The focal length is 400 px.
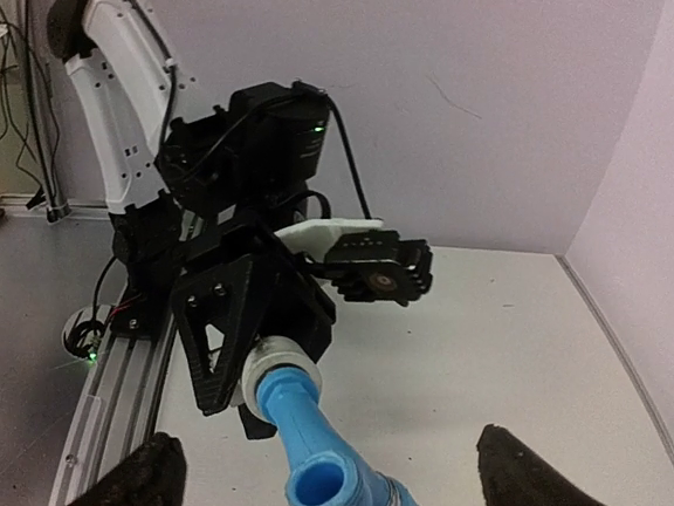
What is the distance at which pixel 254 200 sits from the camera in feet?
0.905

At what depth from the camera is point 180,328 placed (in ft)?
0.687

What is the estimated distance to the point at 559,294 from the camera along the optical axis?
68.1 cm

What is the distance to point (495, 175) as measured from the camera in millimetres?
680

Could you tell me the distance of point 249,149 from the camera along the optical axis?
10.02 inches

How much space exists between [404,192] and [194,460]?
1.734 ft

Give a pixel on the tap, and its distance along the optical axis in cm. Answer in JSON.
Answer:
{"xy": [314, 440], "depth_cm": 12.0}

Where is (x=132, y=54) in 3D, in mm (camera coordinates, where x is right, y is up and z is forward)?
(-178, 174, 293)

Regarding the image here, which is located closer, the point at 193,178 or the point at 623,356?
the point at 193,178

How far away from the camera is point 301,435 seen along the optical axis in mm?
126

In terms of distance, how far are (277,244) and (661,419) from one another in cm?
67.6

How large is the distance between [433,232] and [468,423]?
1.272 feet

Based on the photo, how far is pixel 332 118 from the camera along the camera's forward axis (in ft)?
1.986

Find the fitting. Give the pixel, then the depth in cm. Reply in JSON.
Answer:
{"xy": [269, 364], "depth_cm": 17.4}

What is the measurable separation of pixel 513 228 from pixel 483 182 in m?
0.136

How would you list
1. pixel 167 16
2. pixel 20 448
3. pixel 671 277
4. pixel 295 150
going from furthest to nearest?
pixel 671 277
pixel 167 16
pixel 20 448
pixel 295 150

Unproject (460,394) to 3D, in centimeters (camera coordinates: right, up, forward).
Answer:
(16.1, -18.3, 48.7)

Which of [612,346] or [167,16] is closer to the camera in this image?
[167,16]

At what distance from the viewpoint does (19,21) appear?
0.417 metres
